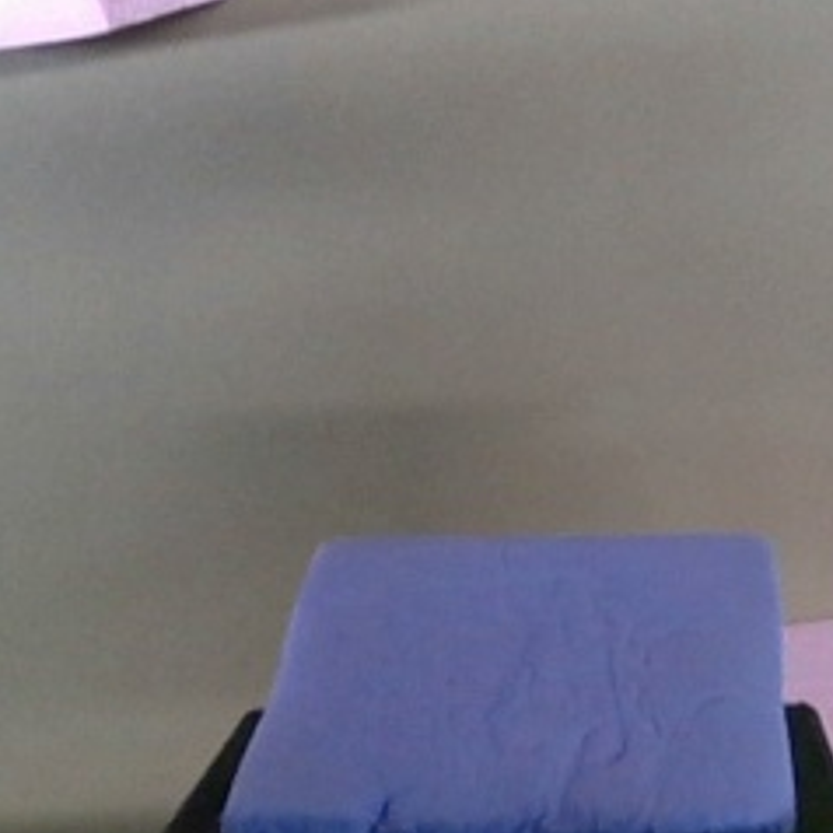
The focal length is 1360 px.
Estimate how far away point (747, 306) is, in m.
0.295
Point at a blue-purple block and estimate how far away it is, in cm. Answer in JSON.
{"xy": [509, 820], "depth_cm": 12.3}
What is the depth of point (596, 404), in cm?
30.5
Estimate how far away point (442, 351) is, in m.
0.304
